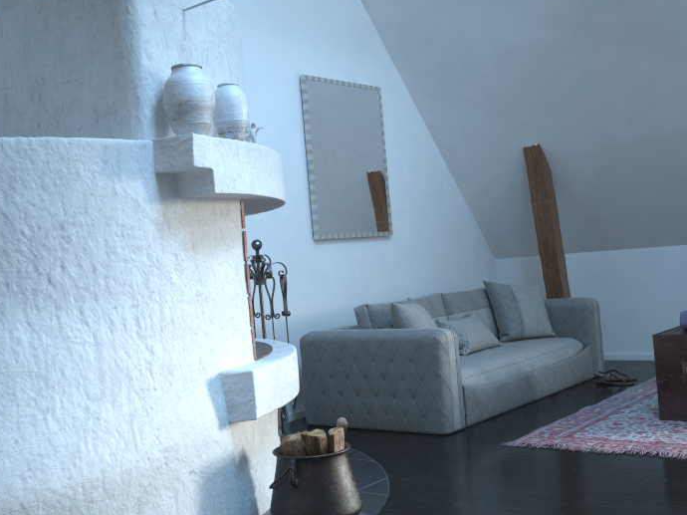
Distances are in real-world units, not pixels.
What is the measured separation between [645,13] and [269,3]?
8.43 ft

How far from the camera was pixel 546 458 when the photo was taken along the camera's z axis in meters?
4.44

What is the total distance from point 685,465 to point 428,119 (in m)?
4.15

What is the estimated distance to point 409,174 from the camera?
7397 mm

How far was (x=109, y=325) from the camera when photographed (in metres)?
3.16

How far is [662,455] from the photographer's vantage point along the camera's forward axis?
4.32 meters

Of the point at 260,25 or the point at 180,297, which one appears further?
the point at 260,25

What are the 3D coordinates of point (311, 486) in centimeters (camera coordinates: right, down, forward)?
(-13, 90, 348)

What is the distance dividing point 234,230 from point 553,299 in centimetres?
399

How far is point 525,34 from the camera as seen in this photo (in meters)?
6.64

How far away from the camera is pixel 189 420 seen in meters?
3.36

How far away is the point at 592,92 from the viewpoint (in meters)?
6.75

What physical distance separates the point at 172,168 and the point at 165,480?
1166 mm

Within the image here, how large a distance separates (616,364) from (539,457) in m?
3.35

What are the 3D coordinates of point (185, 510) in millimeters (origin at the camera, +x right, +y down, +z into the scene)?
(-594, 952, 3289)

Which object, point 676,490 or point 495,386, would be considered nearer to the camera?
point 676,490

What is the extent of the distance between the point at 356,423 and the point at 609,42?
3.26 metres

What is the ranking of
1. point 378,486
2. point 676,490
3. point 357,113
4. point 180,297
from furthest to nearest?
point 357,113, point 378,486, point 676,490, point 180,297

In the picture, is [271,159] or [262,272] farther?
[262,272]

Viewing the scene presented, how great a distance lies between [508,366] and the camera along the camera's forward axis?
19.4ft

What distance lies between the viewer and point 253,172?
3.71 m

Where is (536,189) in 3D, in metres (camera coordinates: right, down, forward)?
(1.58, -0.56, 7.40)

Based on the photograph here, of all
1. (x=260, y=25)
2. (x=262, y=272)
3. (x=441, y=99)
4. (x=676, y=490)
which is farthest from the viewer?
(x=441, y=99)
